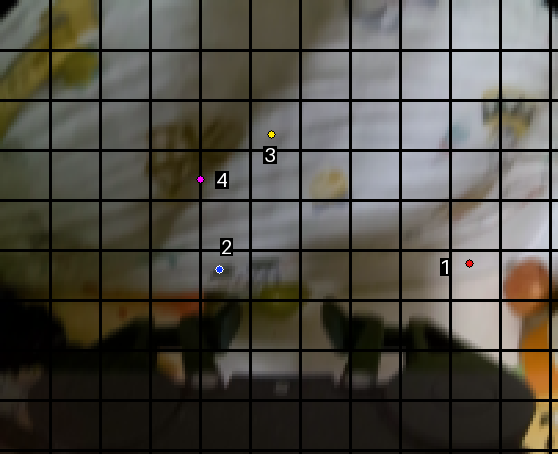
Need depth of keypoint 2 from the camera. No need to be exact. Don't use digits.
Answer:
one hundred twenty-two millimetres
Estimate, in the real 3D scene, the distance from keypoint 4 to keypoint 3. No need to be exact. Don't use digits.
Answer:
twenty-nine millimetres
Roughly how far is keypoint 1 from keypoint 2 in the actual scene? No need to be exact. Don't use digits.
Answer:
two hundred twenty-six millimetres
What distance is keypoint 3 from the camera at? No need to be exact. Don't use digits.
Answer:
eighty-two millimetres
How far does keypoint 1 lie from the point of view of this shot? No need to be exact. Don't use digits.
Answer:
two hundred four millimetres
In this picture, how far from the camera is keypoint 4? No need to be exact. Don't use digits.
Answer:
eighty-six millimetres
